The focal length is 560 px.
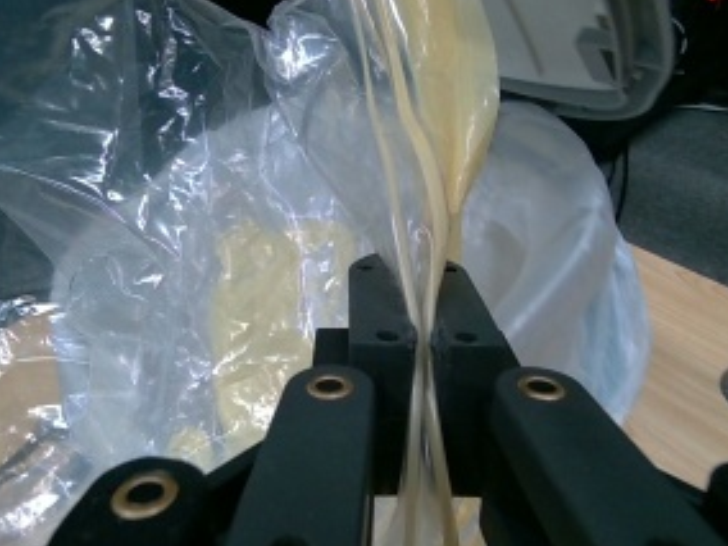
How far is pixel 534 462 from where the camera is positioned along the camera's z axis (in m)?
0.061

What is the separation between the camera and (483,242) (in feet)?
0.853

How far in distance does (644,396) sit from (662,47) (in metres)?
0.319

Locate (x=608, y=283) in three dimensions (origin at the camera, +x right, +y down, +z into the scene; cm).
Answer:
(10.2, 0.4, 23.3)

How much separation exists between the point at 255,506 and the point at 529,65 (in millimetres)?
217

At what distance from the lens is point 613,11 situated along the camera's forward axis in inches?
6.16

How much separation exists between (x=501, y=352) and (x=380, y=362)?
0.018m

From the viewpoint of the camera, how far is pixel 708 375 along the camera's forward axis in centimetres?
41.4

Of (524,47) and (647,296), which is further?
(647,296)

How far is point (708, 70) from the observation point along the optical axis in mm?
1693

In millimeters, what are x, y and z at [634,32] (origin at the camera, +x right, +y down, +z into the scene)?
(77, -69, 160)

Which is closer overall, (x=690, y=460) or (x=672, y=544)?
(x=672, y=544)

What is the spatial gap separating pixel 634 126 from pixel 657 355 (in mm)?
1425

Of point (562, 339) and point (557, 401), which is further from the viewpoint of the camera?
point (562, 339)

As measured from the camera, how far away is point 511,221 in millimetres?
254

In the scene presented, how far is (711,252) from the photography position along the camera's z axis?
4.303ft

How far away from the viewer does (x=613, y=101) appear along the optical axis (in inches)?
7.94
